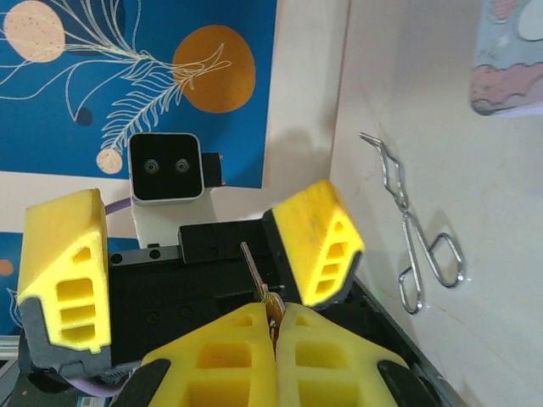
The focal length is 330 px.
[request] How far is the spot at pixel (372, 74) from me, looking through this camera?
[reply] About 48.7 centimeters.
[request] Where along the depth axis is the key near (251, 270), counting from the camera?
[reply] About 18.1 centimeters.
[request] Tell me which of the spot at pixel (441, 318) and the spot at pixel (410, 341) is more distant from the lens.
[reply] The spot at pixel (410, 341).
